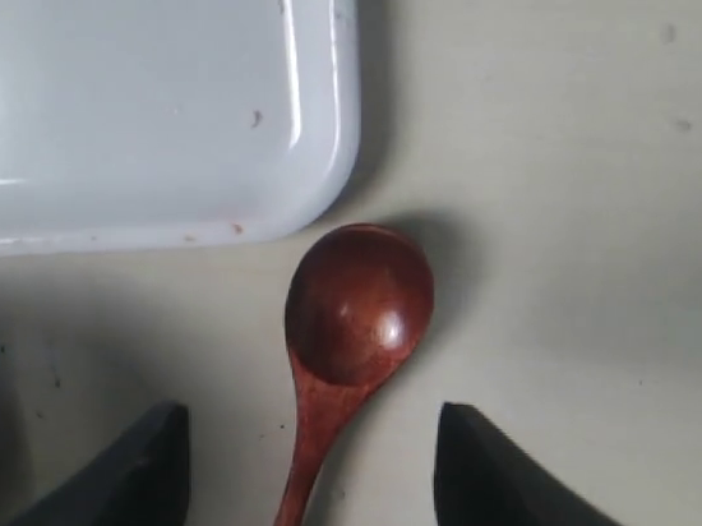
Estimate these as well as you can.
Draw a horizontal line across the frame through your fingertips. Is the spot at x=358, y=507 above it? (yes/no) no
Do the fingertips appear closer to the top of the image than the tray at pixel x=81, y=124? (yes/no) no
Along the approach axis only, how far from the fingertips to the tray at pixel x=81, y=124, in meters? 0.078 meters
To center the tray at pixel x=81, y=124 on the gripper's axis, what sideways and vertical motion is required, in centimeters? left 6.4 centimeters / up 5.1 centimeters
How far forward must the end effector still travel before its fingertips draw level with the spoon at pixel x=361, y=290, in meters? 0.049 meters
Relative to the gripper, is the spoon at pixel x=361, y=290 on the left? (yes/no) no
